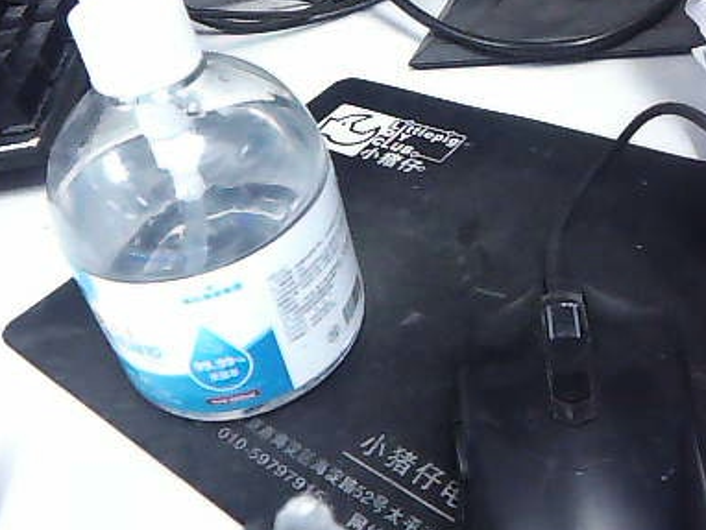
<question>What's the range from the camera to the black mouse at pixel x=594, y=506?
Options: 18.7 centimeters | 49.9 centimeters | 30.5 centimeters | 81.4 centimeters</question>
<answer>18.7 centimeters</answer>
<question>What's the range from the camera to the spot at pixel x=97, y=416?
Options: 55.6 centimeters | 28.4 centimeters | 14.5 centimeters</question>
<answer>28.4 centimeters</answer>
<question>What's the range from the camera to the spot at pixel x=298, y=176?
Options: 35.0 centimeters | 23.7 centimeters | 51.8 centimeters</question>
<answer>23.7 centimeters</answer>
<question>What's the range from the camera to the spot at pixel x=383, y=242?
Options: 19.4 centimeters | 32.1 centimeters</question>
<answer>32.1 centimeters</answer>
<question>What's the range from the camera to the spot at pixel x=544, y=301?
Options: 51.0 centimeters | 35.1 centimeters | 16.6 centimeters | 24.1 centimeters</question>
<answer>24.1 centimeters</answer>
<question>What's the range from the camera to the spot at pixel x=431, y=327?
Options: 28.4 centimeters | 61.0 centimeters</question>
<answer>28.4 centimeters</answer>
